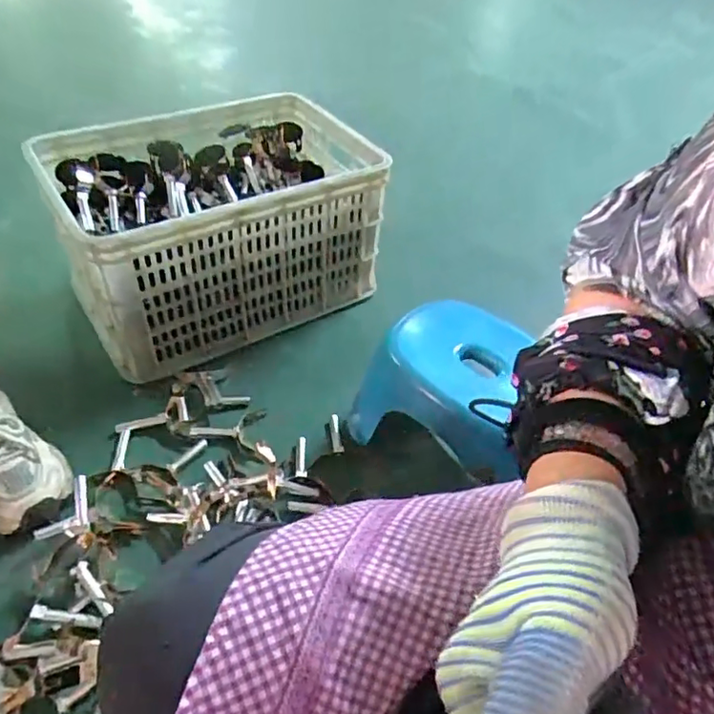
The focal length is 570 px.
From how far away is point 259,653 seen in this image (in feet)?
0.929

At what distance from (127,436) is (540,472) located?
78.1 cm

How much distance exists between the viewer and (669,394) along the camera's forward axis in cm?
28.8

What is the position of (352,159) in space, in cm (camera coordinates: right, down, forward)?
(-0.9, -39.4, 114.2)

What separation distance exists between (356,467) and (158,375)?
402 mm

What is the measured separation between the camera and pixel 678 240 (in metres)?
0.297

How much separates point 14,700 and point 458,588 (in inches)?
22.80

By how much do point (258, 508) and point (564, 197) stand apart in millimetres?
1233

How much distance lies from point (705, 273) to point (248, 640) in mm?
298

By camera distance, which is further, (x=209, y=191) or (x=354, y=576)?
(x=209, y=191)

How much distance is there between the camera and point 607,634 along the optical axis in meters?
0.191

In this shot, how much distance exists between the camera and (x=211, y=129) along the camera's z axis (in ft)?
3.947

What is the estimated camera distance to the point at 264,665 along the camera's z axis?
28.1cm

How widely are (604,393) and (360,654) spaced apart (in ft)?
0.607

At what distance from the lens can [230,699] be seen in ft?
0.900

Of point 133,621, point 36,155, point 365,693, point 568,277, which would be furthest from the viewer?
point 36,155

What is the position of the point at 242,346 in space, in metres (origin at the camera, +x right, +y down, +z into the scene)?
(-0.216, -0.019, 1.081)

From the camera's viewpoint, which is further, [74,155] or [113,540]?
[74,155]

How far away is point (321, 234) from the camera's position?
1.052m

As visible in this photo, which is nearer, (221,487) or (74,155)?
(221,487)

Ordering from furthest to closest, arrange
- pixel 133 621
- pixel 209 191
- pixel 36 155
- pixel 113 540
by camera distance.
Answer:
1. pixel 209 191
2. pixel 36 155
3. pixel 113 540
4. pixel 133 621

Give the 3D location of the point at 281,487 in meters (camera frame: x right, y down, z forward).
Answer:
(-0.110, 0.189, 0.831)

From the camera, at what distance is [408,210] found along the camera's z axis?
121.5cm
